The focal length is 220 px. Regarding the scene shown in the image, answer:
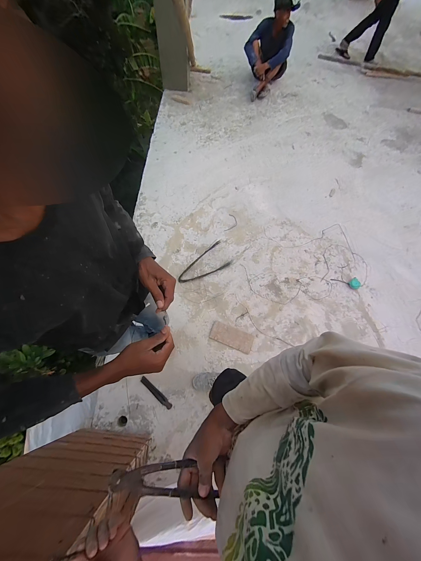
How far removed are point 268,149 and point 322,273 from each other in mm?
1471

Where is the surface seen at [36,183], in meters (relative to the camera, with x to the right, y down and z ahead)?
(-0.232, -0.130, 0.292)

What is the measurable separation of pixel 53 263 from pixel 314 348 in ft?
1.50

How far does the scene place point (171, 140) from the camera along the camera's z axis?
2.24 m

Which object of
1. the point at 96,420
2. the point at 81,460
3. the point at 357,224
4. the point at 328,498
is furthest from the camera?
the point at 357,224

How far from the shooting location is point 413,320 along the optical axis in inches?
64.69

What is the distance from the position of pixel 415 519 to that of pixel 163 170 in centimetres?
238.1

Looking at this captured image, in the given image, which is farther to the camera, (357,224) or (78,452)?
(357,224)

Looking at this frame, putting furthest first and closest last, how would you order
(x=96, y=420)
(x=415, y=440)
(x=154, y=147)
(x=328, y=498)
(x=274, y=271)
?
(x=154, y=147) > (x=274, y=271) > (x=96, y=420) > (x=328, y=498) > (x=415, y=440)

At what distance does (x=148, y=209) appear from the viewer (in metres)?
1.92

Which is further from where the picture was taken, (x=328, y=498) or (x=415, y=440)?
(x=328, y=498)

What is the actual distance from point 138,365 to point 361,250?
2.06 m

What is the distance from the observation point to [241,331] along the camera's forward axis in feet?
5.03

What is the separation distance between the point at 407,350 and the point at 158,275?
1923 millimetres

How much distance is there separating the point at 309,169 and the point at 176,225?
4.636ft

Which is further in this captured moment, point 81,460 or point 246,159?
point 246,159

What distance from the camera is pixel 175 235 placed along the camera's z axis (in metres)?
1.81

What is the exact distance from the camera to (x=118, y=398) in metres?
1.33

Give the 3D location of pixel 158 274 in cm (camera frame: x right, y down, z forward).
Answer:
(-12.6, -1.5, 53.1)

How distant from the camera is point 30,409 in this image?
1.334 ft

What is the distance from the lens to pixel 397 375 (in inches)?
7.67

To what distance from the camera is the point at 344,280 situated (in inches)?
67.76

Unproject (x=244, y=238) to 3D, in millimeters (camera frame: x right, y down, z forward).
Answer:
(290, -364, 1877)
